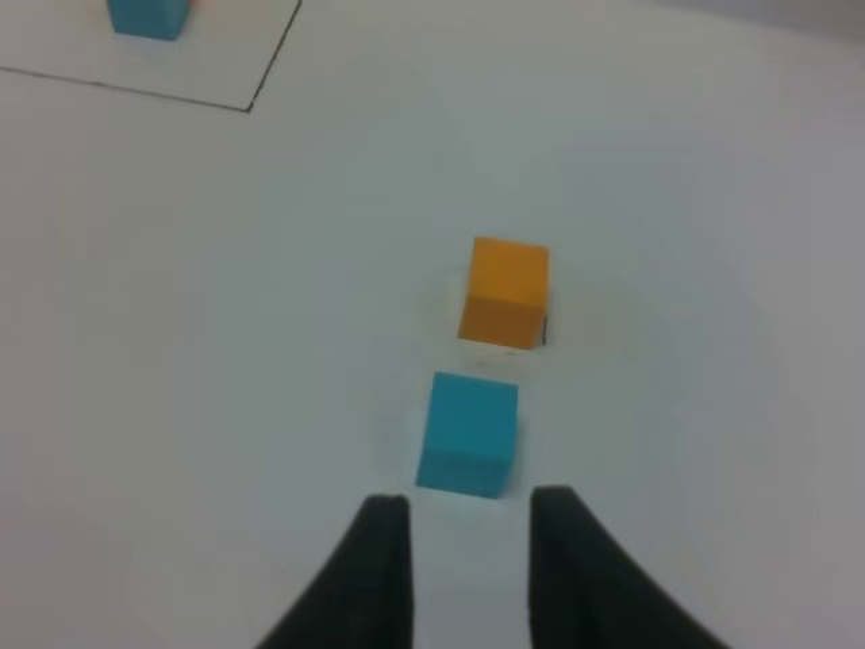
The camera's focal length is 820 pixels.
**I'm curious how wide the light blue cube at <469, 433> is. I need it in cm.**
4.0 cm

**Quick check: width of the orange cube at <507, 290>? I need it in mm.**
41 mm

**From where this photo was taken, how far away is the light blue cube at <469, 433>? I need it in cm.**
36.2 cm

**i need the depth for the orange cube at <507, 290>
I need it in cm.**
41.1 cm

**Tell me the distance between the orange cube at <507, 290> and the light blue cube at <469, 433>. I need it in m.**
0.084 m

